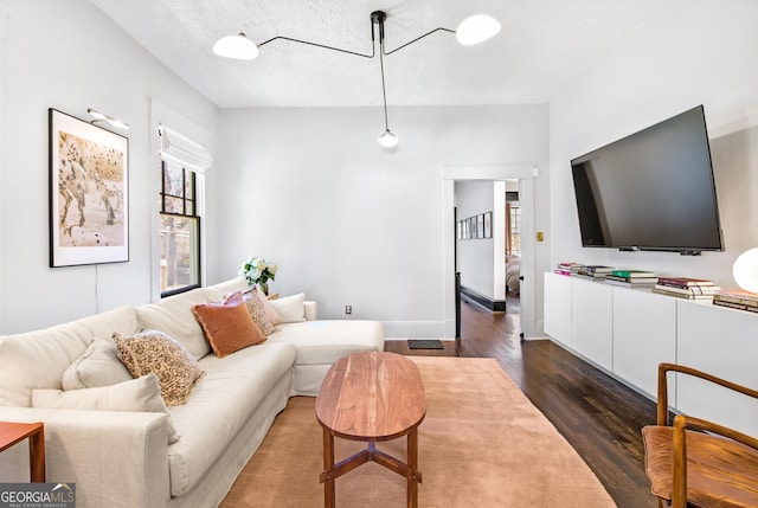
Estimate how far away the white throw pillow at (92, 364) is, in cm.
142.3
